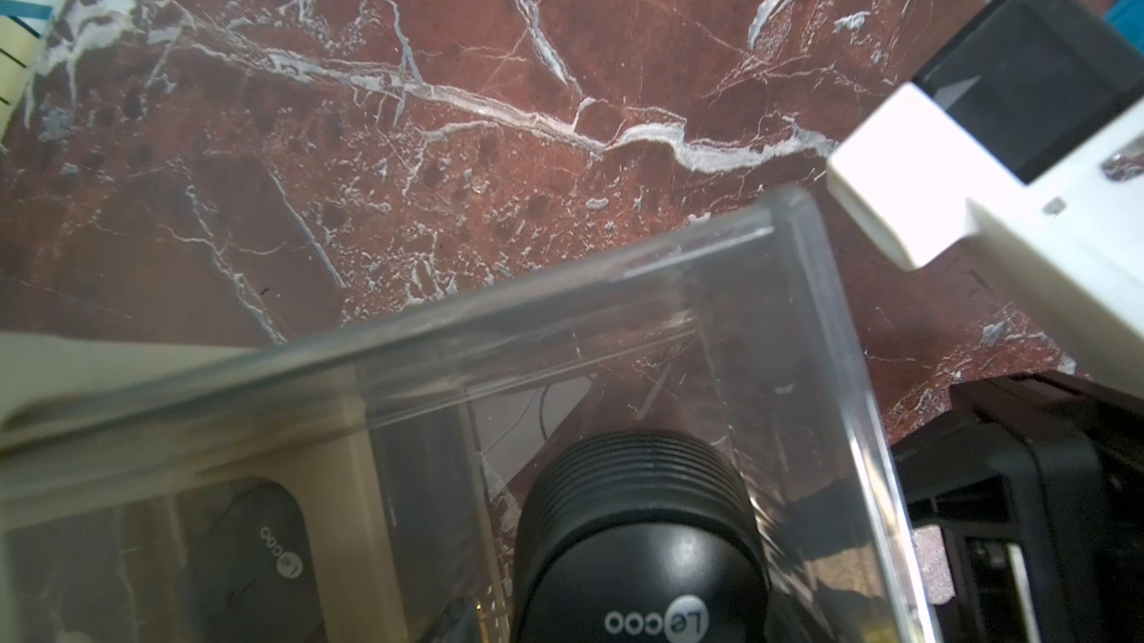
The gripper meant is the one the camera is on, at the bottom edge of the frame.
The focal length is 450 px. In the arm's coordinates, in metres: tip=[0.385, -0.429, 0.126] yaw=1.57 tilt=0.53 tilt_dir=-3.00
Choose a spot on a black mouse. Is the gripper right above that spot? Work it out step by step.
Black mouse: pixel (640, 575)
Spot straight below the gripper: (619, 614)
Offset right in the image ≈ 0.004 m
Offset up in the image ≈ 0.012 m
Image right, in the arm's axes = (cos(yaw), sin(yaw)) = (cos(1.57), sin(1.57)) = (0.001, 1.000)
Image up, in the arm's axes = (-sin(yaw), cos(yaw)) = (-1.000, 0.001)
Move = offset right × image right + offset up × image up = 0.004 × (0.001, 1.000) + 0.012 × (-1.000, 0.001) = (-0.012, 0.004) m
Goal = tip + move = (0.385, -0.429) + (-0.012, 0.004) = (0.373, -0.425) m
Length of the move = √((-0.012)² + 0.004²) = 0.013 m
Lined up (within 0.02 m)? 0.013 < 0.02, so yes
